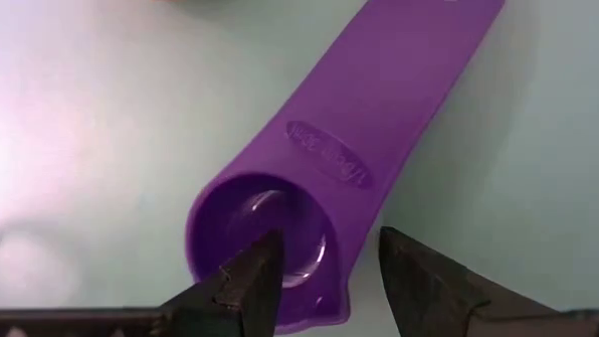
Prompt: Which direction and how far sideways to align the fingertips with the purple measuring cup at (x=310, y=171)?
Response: Something like 8 millimetres left.

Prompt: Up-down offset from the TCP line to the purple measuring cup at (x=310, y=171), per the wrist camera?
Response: Around 25 millimetres up, I think.

